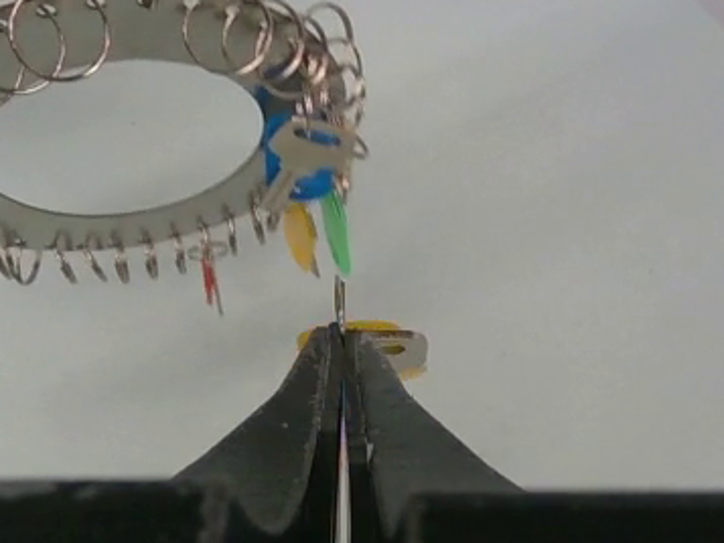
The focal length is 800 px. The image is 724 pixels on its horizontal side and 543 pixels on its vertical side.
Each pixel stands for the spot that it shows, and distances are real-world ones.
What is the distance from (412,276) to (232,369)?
5.09 inches

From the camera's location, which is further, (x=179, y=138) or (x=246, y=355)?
(x=179, y=138)

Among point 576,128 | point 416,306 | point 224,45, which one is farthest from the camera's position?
point 576,128

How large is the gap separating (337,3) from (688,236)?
311 millimetres

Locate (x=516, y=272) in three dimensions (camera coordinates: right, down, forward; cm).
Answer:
(10.1, 0.1, 52.2)

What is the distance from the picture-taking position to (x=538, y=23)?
63.4cm

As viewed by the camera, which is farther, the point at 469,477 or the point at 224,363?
the point at 224,363

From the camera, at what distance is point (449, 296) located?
19.88 inches

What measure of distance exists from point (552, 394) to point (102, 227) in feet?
1.083

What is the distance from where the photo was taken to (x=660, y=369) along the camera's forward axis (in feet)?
1.666

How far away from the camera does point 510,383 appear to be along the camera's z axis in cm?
48.4

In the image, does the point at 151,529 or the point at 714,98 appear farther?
the point at 714,98

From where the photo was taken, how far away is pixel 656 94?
0.620 m

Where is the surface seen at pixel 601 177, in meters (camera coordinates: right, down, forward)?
(0.172, -0.068, 0.572)

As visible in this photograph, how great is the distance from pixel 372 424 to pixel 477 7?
0.589 metres

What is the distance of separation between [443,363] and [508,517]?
45.2 cm

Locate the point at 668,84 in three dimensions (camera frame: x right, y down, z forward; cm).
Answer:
(24.3, -14.9, 62.8)

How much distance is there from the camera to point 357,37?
594 millimetres

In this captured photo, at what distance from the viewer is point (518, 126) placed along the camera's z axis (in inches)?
22.83

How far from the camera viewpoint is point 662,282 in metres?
0.538

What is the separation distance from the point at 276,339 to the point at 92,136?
184 mm

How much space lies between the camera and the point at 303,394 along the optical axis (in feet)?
0.353

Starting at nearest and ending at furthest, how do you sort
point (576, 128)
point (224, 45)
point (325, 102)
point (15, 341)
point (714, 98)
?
point (224, 45) < point (325, 102) < point (15, 341) < point (576, 128) < point (714, 98)
